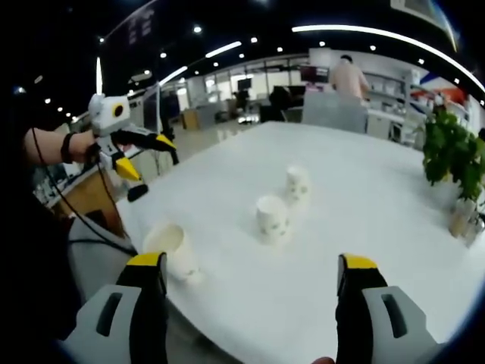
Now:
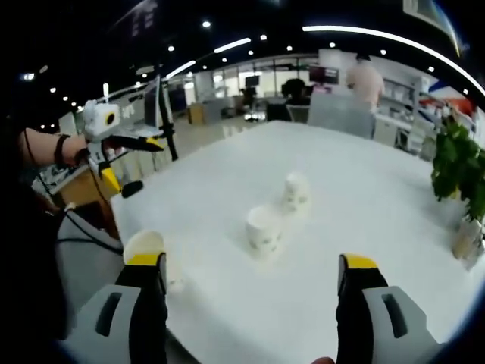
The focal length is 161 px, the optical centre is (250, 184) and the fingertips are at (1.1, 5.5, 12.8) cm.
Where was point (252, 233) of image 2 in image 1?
[263, 219]
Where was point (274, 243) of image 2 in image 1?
[283, 227]
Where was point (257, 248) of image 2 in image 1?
[266, 233]
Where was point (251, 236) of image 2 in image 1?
[262, 222]
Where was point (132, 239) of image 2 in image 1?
[151, 233]
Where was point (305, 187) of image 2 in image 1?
[305, 179]
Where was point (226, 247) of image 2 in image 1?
[237, 236]
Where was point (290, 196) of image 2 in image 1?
[293, 186]
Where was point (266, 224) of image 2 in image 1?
[275, 210]
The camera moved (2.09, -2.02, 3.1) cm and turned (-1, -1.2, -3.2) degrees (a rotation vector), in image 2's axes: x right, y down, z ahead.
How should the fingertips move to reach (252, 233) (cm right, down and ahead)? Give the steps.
In image 1: (263, 219)
Lens distortion: too large to triangulate
Depth by eye ≈ 23.8 cm
Right of the camera ≈ 0.3 cm
Down from the camera ≈ 7.5 cm
Offset = (right, down, depth) - fingertips = (0.3, 7.5, 23.8) - (1.1, 5.5, 12.8) = (-0.8, 2.0, 11.0) cm
Between the fingers? no
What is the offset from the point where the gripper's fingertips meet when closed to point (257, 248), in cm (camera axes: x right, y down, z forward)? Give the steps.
In image 1: (266, 233)
Lens distortion: too large to triangulate
Depth by eye ≈ 25.0 cm
Right of the camera ≈ 1.1 cm
Down from the camera ≈ 10.4 cm
Offset = (right, down, depth) - fingertips = (1.1, 10.4, 25.0) - (1.1, 5.5, 12.8) = (0.0, 4.9, 12.2) cm
Between the fingers? no
